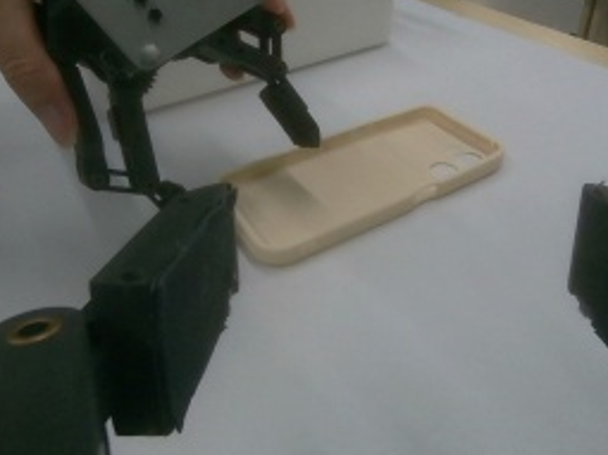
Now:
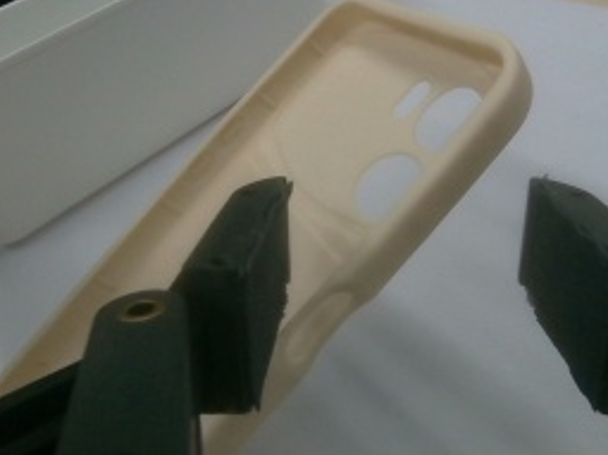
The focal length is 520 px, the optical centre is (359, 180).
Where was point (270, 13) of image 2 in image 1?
[352, 5]
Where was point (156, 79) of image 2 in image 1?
hidden
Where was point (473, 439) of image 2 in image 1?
[462, 266]
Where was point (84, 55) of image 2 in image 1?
out of view
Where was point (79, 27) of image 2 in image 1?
out of view
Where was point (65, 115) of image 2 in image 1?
hidden
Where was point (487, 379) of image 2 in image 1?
[475, 241]
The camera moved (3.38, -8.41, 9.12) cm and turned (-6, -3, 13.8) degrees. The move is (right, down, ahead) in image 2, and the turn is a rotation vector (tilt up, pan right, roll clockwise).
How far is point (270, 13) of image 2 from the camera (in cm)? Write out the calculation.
In image 1: (352, 5)
Lens distortion: small
Without the rotation = (352, 5) rotated by (6, 3, -13.8) degrees = (329, -53)
Shift in y = -53 - 13 = -66 px
Pixels from centre = -53 - 180 = -233 px
Depth = (focal length × move down - pixels from centre × move ahead) / shift = (520 × (-8.41) - (-233) × 9.12) / (-66) = (-4373.2 - (-2124.96)) / (-66) = -2248.24 / (-66) = 34.1 cm
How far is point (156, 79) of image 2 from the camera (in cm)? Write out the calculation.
In image 1: hidden, so can't triangulate
Depth ≈ 30.6 cm
